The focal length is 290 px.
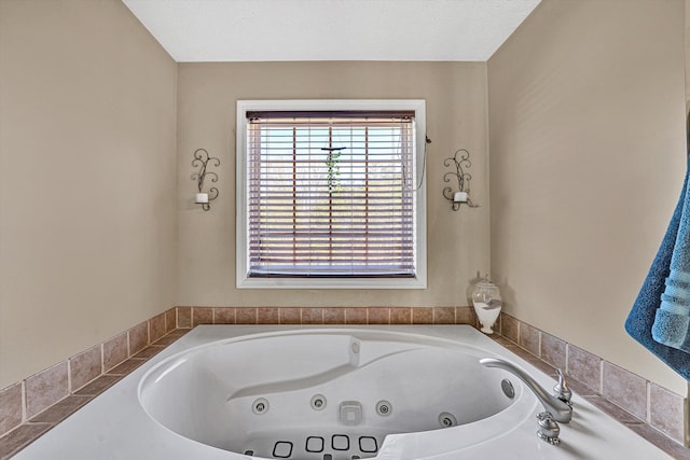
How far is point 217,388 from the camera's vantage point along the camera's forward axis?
1.46 meters

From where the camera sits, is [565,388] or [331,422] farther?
[331,422]

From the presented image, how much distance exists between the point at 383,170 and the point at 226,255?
112 centimetres

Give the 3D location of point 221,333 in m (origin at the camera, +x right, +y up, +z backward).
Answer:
(-0.70, -0.59, -1.65)

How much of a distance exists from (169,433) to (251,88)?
5.84ft

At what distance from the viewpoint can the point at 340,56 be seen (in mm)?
1771

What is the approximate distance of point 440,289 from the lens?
1815mm

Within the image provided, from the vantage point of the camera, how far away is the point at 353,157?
6.08 feet

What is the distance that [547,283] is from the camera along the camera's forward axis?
1.34 meters

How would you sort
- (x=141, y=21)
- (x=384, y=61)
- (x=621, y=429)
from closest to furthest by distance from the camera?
1. (x=621, y=429)
2. (x=141, y=21)
3. (x=384, y=61)

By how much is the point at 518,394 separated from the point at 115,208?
72.7 inches

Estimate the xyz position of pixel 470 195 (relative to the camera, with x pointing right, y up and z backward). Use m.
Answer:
(0.78, 0.22, -1.82)

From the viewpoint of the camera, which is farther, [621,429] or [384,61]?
[384,61]

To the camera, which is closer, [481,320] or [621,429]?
[621,429]

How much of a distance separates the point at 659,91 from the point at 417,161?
42.1 inches

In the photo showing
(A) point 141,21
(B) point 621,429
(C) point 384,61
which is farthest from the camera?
(C) point 384,61

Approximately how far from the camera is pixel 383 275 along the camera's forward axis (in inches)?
71.5

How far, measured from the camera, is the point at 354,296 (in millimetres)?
1812

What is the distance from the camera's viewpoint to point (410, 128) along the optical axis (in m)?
1.86

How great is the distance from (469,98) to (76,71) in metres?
1.95

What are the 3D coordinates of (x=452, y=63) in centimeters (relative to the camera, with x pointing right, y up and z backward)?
(67, 104, -182)

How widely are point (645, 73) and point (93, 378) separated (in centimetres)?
224

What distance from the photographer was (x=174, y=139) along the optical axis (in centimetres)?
179
